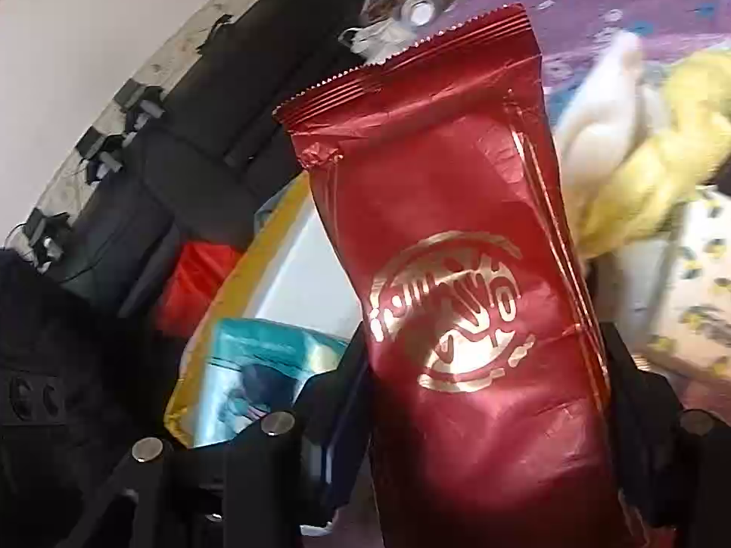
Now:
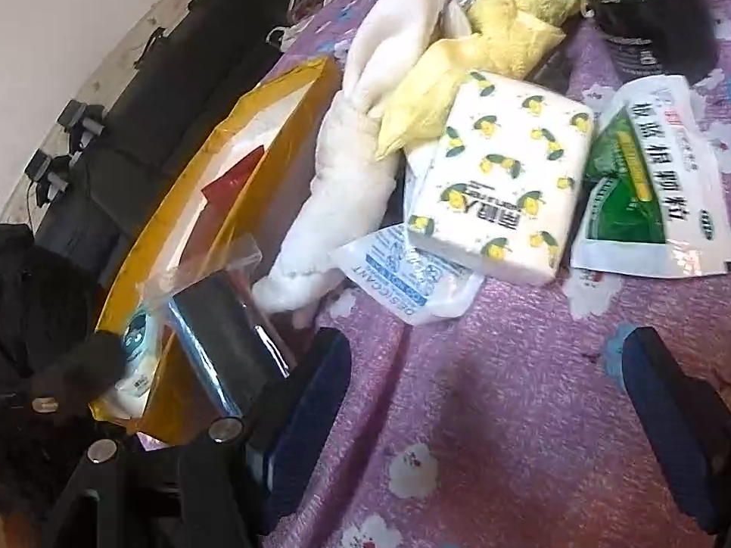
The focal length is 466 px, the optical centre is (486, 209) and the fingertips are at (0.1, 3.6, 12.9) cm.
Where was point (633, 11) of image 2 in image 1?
out of view
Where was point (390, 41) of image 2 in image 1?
[597, 129]
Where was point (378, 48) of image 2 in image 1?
[583, 134]
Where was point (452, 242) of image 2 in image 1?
[687, 361]
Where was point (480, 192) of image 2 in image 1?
[711, 315]
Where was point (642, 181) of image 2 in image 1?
out of view
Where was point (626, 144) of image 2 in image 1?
out of view
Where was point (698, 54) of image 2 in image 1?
out of view
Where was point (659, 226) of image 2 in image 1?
out of view
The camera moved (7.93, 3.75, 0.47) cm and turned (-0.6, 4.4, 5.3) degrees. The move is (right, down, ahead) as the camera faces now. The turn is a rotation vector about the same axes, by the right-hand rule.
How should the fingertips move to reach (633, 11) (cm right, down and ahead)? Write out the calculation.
Match in image 1: out of view, so can't triangulate
Depth ~ 17.9 cm
Right of the camera ~ 6.2 cm
Down from the camera ~ -8.4 cm
From the fingertips = (right, down, depth) - fingertips = (6.2, -8.4, 17.9) - (0.1, 3.6, 12.9) = (6.1, -12.0, 5.0) cm
Is that point where the fingertips would close? no
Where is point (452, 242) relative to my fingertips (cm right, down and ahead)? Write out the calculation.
Match in image 1: (687, 361)
Lens distortion: too large to triangulate
Depth ~ 15.8 cm
Right of the camera = (x - centre x) * depth / focal length = (452 - 486) * 15.8 / 466 = -1.2 cm
Down from the camera = (y - centre y) * depth / focal length = (242 - 209) * 15.8 / 466 = 1.1 cm
From the fingertips = (right, down, depth) - fingertips = (-1.2, 1.1, 15.8) - (0.1, 3.6, 12.9) = (-1.3, -2.5, 2.9) cm
Is that point where the fingertips would close? no
